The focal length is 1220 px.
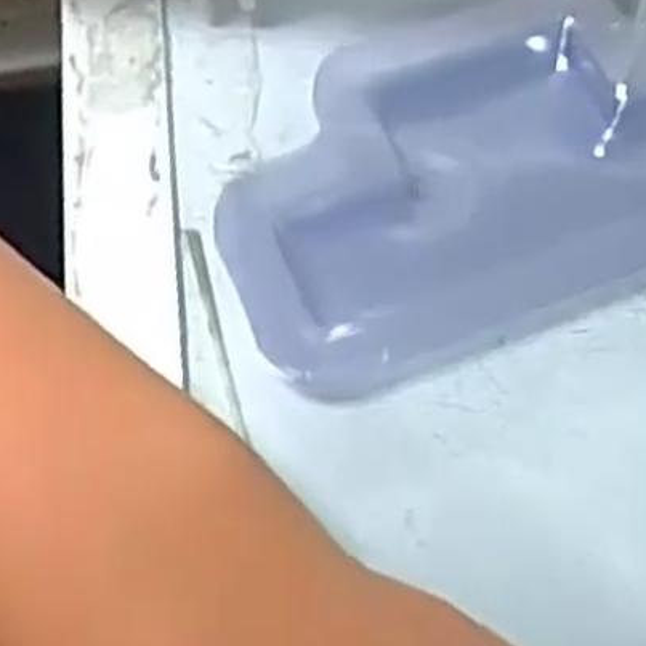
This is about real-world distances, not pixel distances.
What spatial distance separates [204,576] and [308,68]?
0.140 m

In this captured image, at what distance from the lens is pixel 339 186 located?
0.273m

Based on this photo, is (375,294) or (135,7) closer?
(375,294)

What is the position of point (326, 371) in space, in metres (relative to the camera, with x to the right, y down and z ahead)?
(0.001, 0.010, 0.260)

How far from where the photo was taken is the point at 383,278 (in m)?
0.269

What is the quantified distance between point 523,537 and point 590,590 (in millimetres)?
17

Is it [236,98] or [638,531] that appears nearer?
[638,531]

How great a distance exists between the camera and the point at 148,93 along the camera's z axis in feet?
0.961

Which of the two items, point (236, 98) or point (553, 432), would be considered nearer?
point (553, 432)

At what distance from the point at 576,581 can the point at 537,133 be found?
10.6 cm

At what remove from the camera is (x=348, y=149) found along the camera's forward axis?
27.7 cm

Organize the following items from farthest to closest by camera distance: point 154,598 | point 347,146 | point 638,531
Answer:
point 347,146 > point 638,531 > point 154,598

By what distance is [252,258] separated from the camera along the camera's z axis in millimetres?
265

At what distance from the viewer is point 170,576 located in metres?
0.191

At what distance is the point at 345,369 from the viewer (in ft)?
0.855

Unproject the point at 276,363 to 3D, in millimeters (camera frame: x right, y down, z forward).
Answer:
(-10, 8, 259)

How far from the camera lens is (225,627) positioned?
189 millimetres

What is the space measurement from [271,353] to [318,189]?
3.9 centimetres

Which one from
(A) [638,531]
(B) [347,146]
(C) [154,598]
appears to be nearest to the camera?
(C) [154,598]

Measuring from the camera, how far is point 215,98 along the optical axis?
29.2cm

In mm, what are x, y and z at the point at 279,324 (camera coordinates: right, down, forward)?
(-9, 0, 261)

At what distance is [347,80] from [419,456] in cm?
9.2

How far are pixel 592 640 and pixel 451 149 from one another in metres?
0.114
